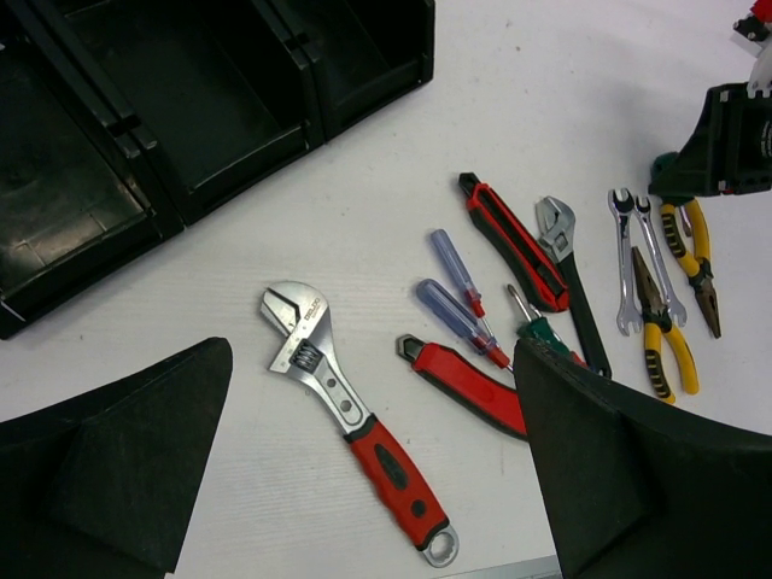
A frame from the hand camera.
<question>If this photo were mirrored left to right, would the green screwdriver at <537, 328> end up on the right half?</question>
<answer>no</answer>
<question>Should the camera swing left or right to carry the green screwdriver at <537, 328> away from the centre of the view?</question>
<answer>left</answer>
